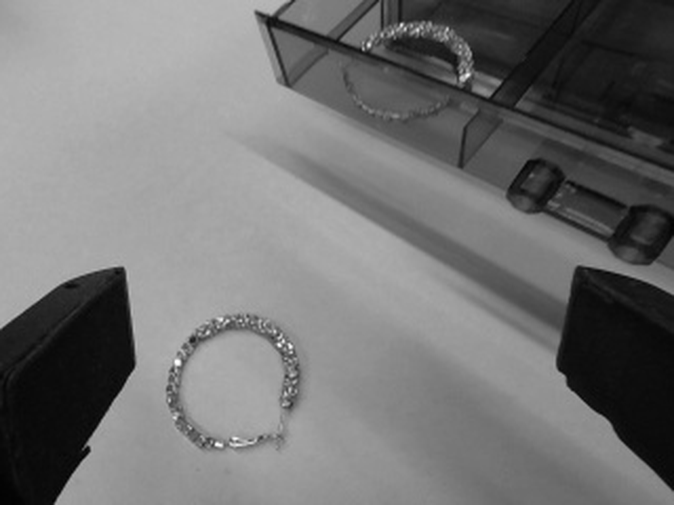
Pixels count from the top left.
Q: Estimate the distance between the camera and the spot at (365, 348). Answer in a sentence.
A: From where the picture was taken, the spot at (365, 348) is about 147mm away.
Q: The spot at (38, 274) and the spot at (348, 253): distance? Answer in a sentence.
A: The spot at (38, 274) and the spot at (348, 253) are 125mm apart.
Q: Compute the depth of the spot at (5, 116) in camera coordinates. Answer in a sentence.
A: Along the camera's viewing axis, the spot at (5, 116) is 235mm out.
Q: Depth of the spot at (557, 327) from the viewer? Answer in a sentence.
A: The camera is separated from the spot at (557, 327) by 145mm.
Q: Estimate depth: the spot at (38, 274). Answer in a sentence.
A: From the look of it, the spot at (38, 274) is 175mm from the camera.
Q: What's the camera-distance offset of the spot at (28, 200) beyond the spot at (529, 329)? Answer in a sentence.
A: The front-to-back separation from the spot at (529, 329) back to the spot at (28, 200) is 54mm.
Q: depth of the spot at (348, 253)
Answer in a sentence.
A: The image puts the spot at (348, 253) at a depth of 166mm.
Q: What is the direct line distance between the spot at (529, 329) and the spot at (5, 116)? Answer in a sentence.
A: The straight-line distance between the spot at (529, 329) and the spot at (5, 116) is 275mm.
